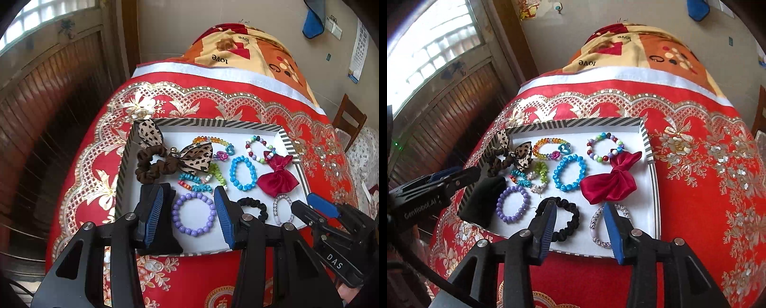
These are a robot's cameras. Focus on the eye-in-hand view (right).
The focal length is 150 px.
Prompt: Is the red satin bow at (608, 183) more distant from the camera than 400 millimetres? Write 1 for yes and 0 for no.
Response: 0

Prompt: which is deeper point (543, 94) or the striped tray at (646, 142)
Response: point (543, 94)

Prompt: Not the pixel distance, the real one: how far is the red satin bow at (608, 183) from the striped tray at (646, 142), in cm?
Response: 9.2 centimetres

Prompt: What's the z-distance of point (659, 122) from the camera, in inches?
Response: 10.5 inches

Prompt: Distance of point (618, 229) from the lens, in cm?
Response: 8.3 centimetres

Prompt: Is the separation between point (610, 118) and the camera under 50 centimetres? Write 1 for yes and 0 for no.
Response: 1

